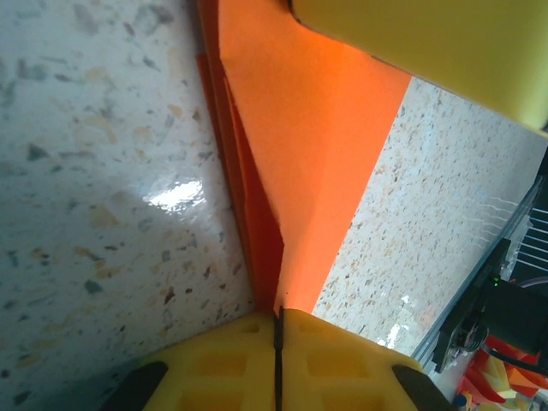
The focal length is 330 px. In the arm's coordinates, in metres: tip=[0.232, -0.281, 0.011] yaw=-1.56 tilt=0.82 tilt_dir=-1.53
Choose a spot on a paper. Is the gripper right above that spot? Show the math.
Paper: pixel (317, 146)
Where the gripper would land: (271, 322)
Offset right in the picture ≈ 0.016 m
Offset up in the picture ≈ 0.049 m
Picture right, in the arm's axes = (cos(yaw), sin(yaw)) = (cos(-1.56), sin(-1.56)) = (0.011, -1.000)
Picture up, in the arm's axes = (-sin(yaw), cos(yaw)) = (1.000, 0.011)
Move = offset right · picture right + offset up · picture up = 0.016 · (0.011, -1.000) + 0.049 · (1.000, 0.011) = (0.049, -0.015) m
New position = tip + move = (0.232, -0.281) + (0.049, -0.015) = (0.281, -0.296) m
Length of the move = √(0.049² + (-0.015)²) = 0.051 m
Lined up (within 0.02 m)? 0.051 ≥ 0.02, so no
